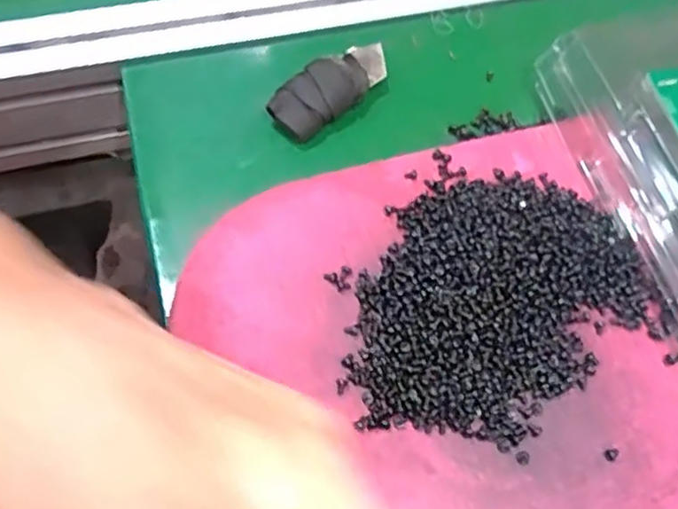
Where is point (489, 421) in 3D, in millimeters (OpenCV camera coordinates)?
(66, 73, 287)

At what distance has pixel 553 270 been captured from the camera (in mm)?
313

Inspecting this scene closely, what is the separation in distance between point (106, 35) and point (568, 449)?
1.078ft

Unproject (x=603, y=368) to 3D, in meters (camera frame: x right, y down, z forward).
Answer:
(0.123, 0.053, 0.302)

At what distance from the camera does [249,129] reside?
13.95 inches

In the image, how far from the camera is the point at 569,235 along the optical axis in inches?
12.62

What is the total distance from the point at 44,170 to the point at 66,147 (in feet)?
0.080

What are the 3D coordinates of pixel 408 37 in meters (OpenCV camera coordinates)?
(0.040, -0.126, 0.381)

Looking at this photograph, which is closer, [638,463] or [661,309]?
[638,463]

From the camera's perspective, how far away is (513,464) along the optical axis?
11.09 inches

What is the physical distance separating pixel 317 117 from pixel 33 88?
161 mm

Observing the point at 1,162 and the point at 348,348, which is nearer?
the point at 348,348

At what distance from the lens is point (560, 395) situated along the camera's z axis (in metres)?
0.294

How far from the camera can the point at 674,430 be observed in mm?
292

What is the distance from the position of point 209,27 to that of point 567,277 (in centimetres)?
24.7

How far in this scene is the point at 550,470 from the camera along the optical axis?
0.922ft

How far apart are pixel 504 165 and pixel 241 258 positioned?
145 millimetres

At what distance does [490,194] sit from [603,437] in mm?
126

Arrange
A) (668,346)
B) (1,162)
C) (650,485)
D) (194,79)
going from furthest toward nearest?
(1,162)
(194,79)
(668,346)
(650,485)

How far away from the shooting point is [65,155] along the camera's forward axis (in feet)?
1.426

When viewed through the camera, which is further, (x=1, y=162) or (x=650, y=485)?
(x=1, y=162)

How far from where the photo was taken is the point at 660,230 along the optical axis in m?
0.306

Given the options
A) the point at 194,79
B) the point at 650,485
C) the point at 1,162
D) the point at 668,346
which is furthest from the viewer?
the point at 1,162
